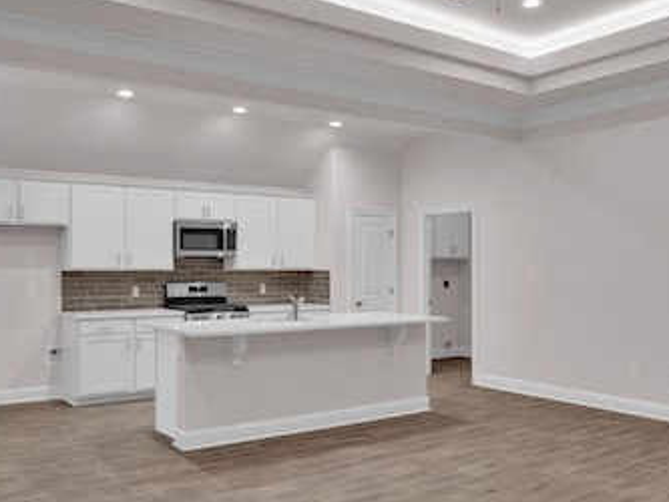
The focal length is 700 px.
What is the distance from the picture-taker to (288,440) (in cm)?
532

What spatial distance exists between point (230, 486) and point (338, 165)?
5.05m

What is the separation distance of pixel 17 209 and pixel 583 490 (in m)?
5.55

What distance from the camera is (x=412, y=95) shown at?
6408 mm

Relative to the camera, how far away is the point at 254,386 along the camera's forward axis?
5358mm

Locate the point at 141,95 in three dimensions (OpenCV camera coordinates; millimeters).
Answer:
(-1783, -1434, 6492)

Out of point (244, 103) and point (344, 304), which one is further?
point (344, 304)

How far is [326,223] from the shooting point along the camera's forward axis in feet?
28.3

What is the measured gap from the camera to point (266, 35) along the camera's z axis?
4775mm

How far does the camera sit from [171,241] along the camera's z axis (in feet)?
24.8

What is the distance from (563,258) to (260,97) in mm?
3448

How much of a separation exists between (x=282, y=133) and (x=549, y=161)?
2888mm

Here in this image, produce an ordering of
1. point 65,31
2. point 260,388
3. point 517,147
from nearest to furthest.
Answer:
point 65,31
point 260,388
point 517,147

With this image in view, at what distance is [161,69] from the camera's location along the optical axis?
4.99 m

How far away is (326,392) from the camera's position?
5763mm

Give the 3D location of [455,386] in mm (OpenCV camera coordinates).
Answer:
(1351, 1525, 7766)

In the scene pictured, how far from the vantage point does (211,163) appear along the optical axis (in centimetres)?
787

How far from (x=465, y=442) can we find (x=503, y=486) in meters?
1.06

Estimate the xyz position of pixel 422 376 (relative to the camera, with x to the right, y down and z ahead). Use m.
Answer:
(0.82, 1.17, 6.41)

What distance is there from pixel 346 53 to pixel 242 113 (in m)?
2.26

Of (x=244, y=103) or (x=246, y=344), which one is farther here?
(x=244, y=103)

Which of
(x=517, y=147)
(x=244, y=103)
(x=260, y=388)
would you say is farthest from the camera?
(x=517, y=147)

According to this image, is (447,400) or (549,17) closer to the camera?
(549,17)
